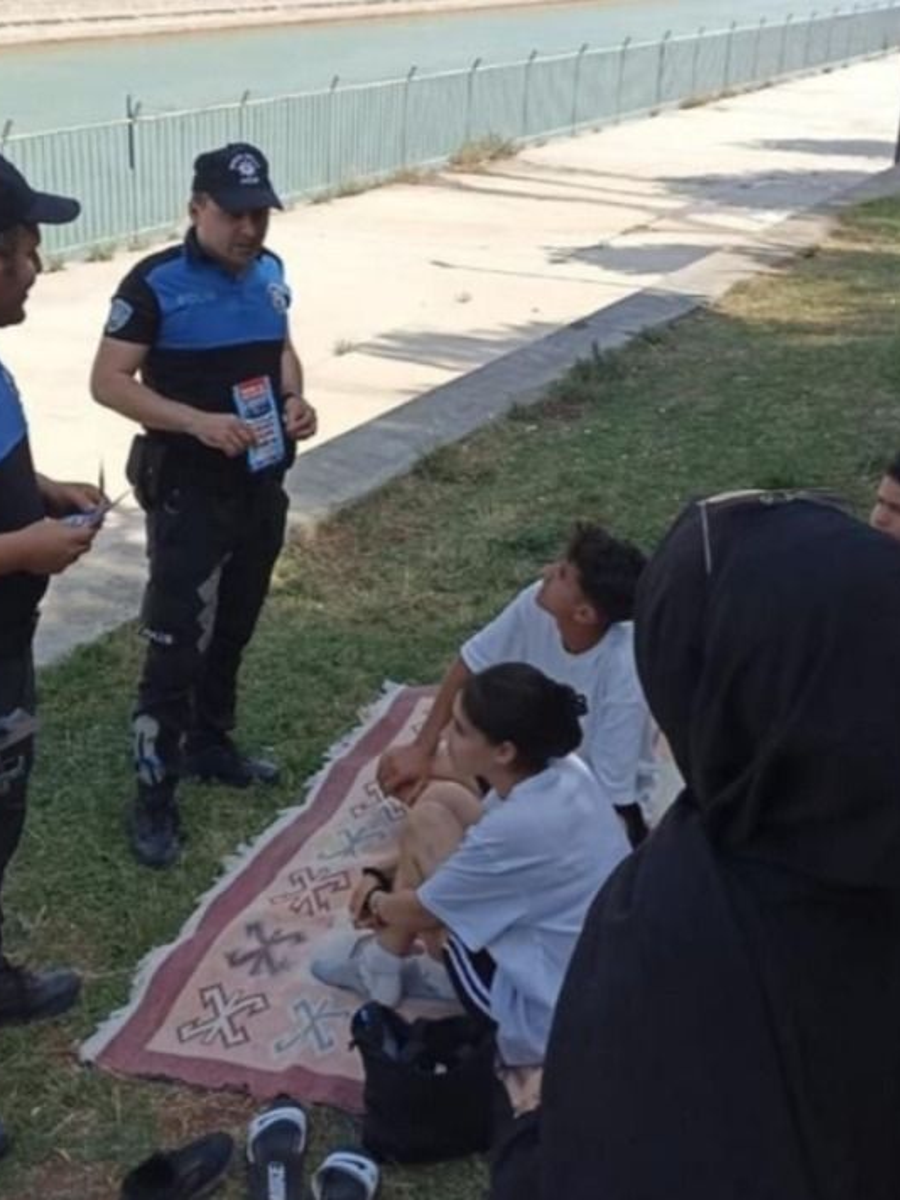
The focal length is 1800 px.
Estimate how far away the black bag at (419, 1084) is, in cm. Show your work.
Opposite edges: (428, 1018), (428, 1164)
True size ≈ 28.0 cm
Size in pixels = 1164 − 1018 = 146 px
Distance from the camera = focal length × true size / size in pixels = 1800 × 28.0 / 146 = 345.2 cm
